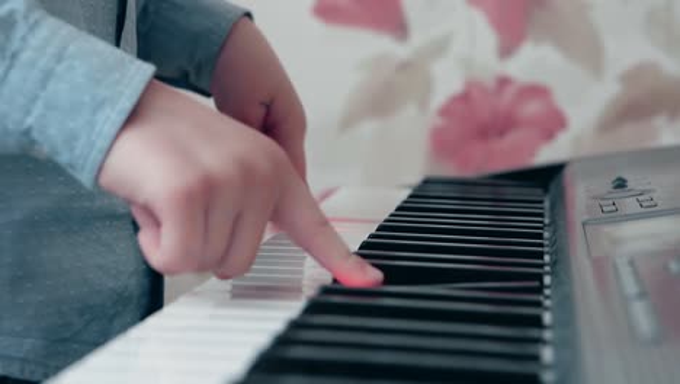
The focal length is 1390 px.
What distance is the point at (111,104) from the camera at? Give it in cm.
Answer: 46.5cm
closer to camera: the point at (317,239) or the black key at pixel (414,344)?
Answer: the black key at pixel (414,344)
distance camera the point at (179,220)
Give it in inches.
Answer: 17.9in
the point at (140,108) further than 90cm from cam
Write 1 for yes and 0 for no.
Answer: 0
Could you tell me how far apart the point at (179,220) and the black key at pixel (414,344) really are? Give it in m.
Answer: 0.088m
